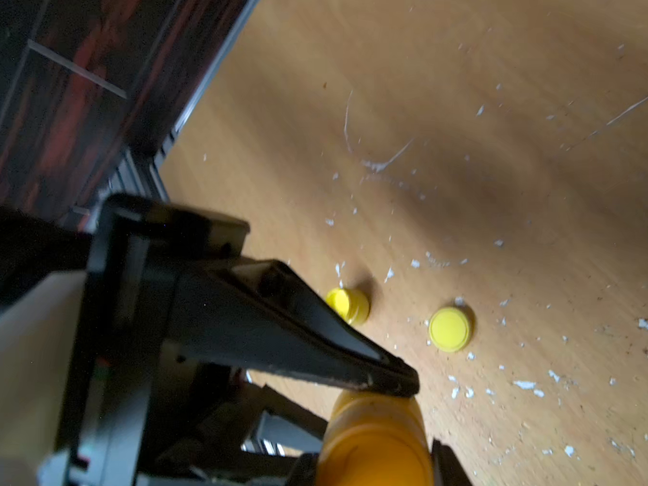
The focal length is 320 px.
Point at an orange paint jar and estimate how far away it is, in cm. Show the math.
Location: (374, 477)
Opposite edges: (318, 464), (433, 476)
Size in the image = sqrt((433 - 318)**2 + (476 - 464)**2) = 116 px
Physical size ~ 2.9 cm
Distance = focal length * physical size / size in the image = 320 * 2.9 / 116 = 8.0 cm
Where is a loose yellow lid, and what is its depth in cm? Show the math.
Location: (451, 328)
Opposite edges: (429, 329), (471, 329)
Size in the image = 471 - 429 = 42 px
Physical size ~ 3.2 cm
Distance = focal length * physical size / size in the image = 320 * 3.2 / 42 = 24.4 cm
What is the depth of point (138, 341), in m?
0.087
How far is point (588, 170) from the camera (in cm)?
22.7
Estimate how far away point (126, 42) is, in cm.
47.1
